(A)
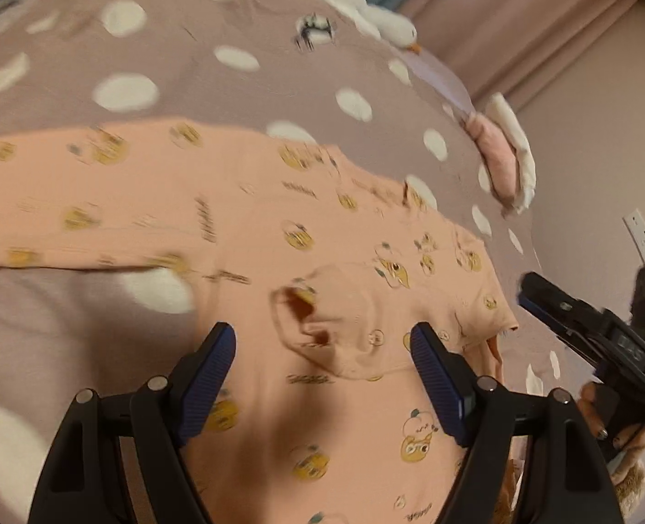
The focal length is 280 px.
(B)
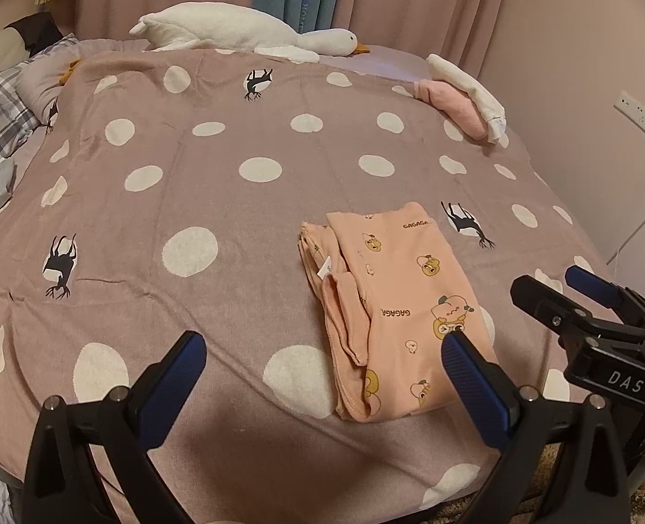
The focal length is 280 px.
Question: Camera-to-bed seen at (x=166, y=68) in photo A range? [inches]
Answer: It's 9.0in away.

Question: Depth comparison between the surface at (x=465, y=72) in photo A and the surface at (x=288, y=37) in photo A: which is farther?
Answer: The surface at (x=465, y=72) in photo A is further away.

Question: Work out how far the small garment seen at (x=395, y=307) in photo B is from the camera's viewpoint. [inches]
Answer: Around 10.4in.

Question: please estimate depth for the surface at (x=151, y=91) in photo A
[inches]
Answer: Somewhere near 8.1in.

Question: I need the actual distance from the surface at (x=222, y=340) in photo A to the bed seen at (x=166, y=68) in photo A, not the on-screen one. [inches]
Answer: Somewhere around 12.4in.

